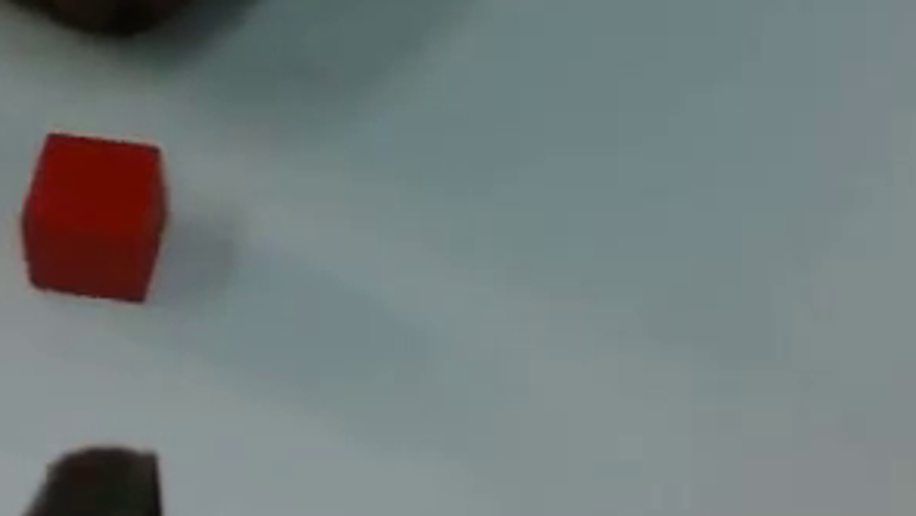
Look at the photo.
Query: I'm curious, is the red cube near (97, 206) narrower than 0.02 m? Answer yes or no.
Result: No
Query: Assuming the camera doesn't move, which way should the red cube near (97, 206) be pushed sideways so it sits in the horizontal centre of the image?
Result: Right
